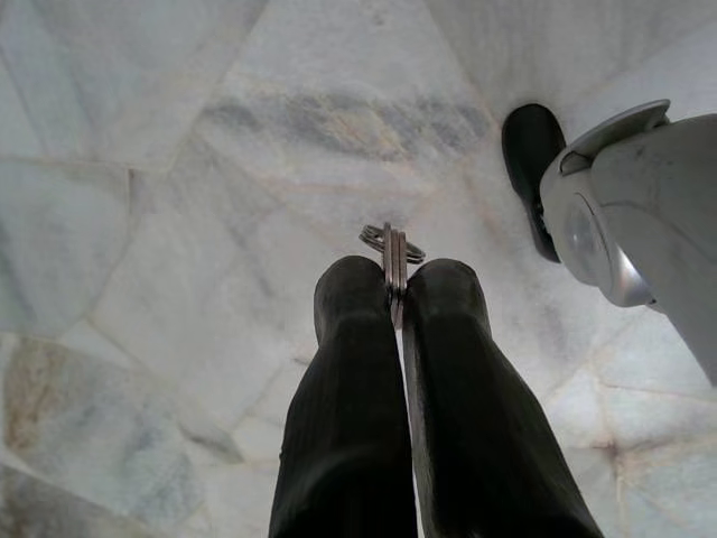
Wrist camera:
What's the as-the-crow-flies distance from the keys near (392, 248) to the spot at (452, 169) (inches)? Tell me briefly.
Around 20.8 inches, point to point.
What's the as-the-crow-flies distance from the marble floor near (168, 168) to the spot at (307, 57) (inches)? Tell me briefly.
Around 11.0 inches, point to point.
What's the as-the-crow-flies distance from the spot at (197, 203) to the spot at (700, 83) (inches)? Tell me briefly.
Around 26.7 inches, point to point.
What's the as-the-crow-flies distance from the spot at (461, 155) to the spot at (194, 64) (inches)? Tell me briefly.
Around 15.6 inches, point to point.
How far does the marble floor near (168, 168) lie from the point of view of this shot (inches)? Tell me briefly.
27.6 inches or so.
